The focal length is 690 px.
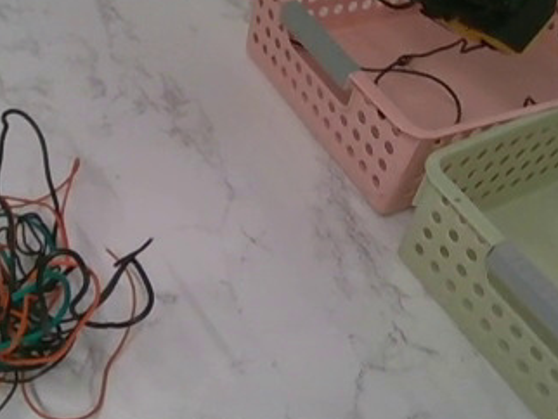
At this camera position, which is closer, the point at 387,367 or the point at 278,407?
the point at 278,407

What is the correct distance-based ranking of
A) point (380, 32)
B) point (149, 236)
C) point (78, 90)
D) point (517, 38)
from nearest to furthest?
1. point (149, 236)
2. point (517, 38)
3. point (78, 90)
4. point (380, 32)

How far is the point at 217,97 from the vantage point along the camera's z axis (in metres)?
0.515

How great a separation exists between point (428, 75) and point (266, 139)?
6.55 inches

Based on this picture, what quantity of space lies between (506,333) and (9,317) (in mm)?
262

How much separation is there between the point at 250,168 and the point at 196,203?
0.051 meters

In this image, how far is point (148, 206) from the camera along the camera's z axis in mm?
430

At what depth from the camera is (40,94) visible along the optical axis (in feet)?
1.569

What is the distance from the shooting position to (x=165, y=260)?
40.7 centimetres

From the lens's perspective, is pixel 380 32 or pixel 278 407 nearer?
pixel 278 407

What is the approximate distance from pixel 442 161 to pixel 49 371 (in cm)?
24.3

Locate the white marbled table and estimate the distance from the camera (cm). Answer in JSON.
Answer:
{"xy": [222, 33], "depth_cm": 57.0}

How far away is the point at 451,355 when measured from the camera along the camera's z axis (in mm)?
407

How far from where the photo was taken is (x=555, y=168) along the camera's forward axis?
0.505 meters

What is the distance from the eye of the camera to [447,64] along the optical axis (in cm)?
59.5

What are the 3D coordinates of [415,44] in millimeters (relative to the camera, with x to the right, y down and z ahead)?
(115, -142, 606)

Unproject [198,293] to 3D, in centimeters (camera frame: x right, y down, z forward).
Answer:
(-4.7, 4.9, 39.6)

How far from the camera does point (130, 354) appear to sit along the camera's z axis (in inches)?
14.21
